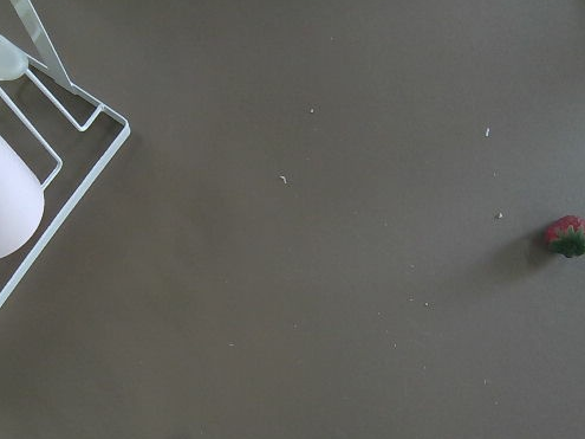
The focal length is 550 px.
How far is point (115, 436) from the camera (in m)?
0.40
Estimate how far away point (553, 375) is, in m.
0.42
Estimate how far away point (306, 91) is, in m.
0.45
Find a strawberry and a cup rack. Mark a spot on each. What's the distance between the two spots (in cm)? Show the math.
Strawberry: at (570, 234), depth: about 41.5 cm
Cup rack: at (50, 65), depth: about 40.9 cm
Gap across the image: about 41.1 cm
Depth gap = 41.5 - 40.9 = 0.6 cm
Distance = sqrt(gap across the image^2 + depth gap^2) = sqrt(41.1^2 + 0.6^2) = 41.1 cm
